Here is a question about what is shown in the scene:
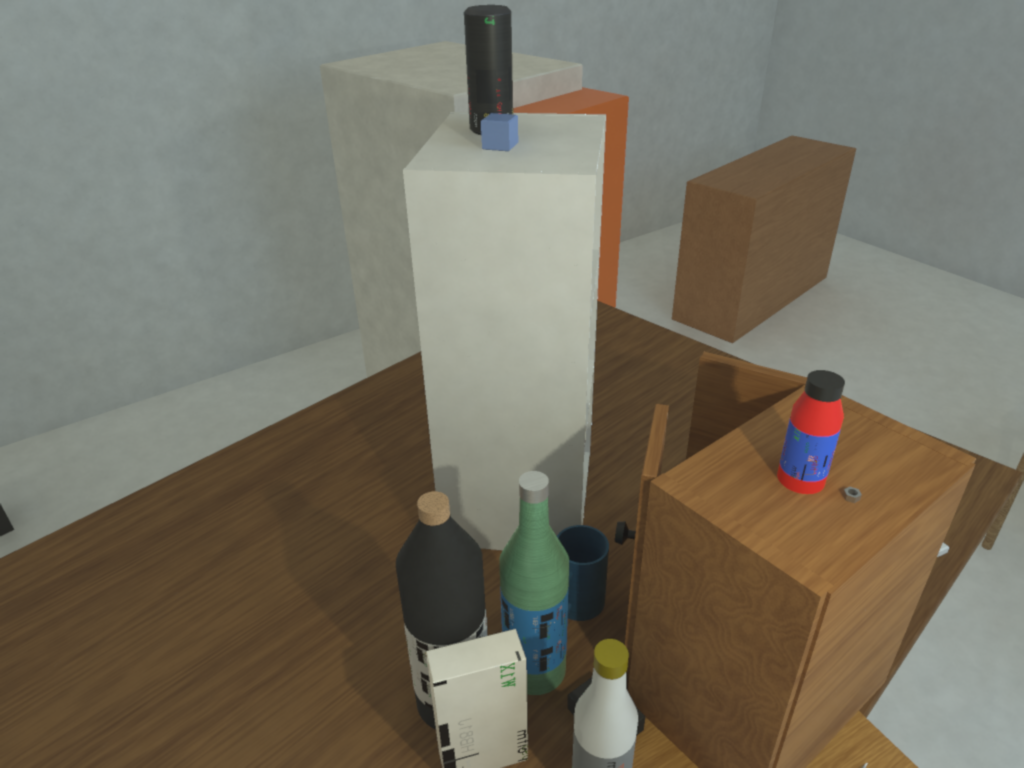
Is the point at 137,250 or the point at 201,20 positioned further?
the point at 137,250

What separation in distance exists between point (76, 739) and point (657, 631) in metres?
0.667

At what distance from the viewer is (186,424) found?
2.878m

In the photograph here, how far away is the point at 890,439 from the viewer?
0.742 meters

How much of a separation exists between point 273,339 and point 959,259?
3.330 meters

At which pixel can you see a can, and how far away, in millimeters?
(488, 62), 841 millimeters

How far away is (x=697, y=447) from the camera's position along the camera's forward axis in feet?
3.097

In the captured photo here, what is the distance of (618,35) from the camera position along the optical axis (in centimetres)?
358.2

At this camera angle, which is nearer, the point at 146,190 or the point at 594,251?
the point at 594,251

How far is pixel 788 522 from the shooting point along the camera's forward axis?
65.0cm

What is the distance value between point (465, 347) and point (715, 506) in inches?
14.39

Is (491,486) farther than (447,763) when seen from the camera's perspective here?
Yes

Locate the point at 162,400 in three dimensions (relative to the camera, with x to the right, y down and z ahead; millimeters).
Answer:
(-1398, 66, 3016)

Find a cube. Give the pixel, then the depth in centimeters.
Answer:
[499, 132], 82.8 centimeters

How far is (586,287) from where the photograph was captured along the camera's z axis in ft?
2.739

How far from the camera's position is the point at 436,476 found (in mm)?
1025

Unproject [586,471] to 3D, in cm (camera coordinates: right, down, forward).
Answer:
(12.0, 14.1, 121.6)

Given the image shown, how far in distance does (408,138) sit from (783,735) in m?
1.717

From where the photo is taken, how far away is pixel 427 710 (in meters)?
0.844
